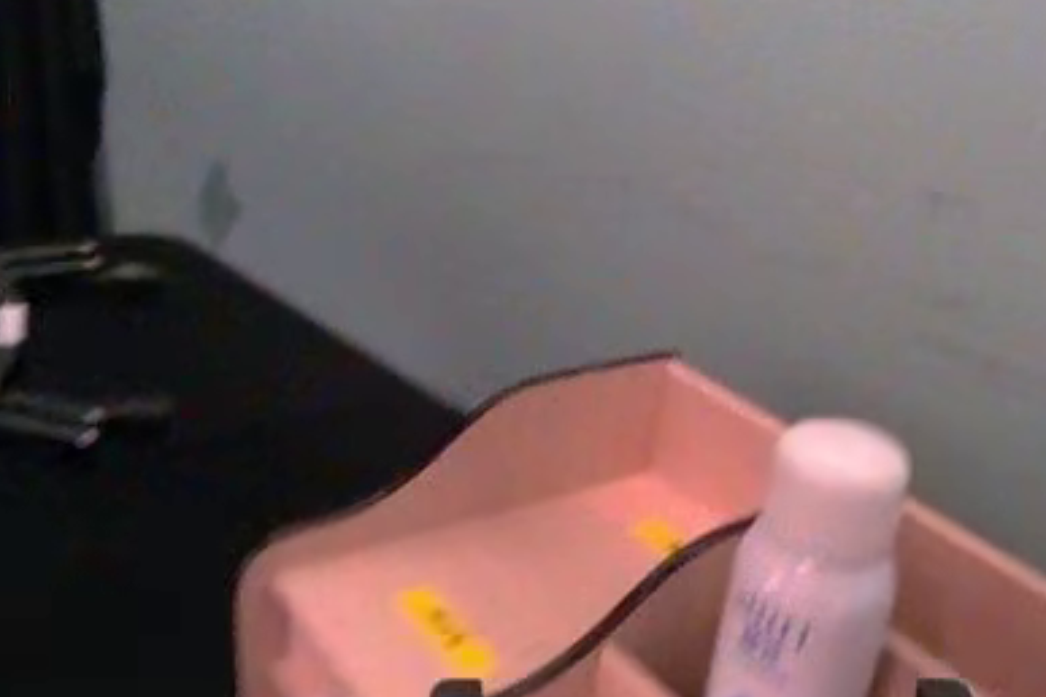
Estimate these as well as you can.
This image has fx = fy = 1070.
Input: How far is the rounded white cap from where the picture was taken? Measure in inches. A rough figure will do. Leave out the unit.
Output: 10
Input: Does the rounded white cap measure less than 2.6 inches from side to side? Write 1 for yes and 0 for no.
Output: 1
